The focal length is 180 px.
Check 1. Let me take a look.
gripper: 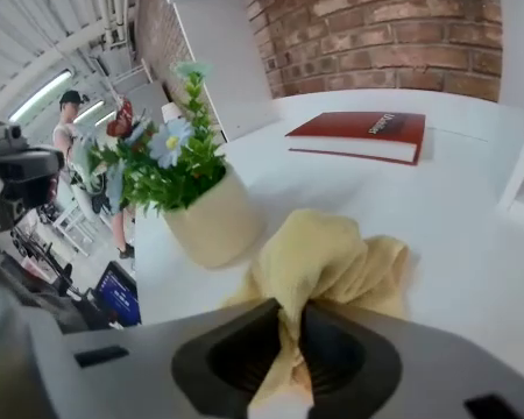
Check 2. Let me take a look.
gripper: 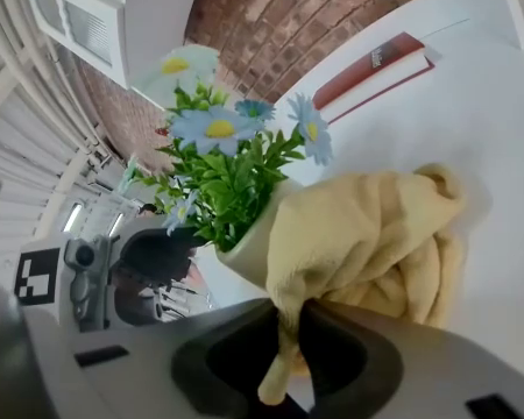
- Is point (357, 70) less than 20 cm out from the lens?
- no
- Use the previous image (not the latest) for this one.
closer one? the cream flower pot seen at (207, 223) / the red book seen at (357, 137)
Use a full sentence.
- Comparing the cream flower pot seen at (207, 223) with the red book seen at (357, 137), the nearer to the camera is the cream flower pot.
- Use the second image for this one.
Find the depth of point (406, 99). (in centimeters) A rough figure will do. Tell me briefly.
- Looking through the camera, point (406, 99) is about 16 cm away.
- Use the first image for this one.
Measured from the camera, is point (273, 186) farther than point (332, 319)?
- yes
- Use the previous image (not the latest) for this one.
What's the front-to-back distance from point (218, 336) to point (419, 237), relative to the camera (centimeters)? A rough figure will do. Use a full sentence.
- With point (218, 336) set to zero depth, point (419, 237) sits at 7 cm.
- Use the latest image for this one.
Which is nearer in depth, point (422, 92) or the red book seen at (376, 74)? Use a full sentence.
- Of the red book seen at (376, 74) and point (422, 92), the one nearer the lens is point (422, 92).
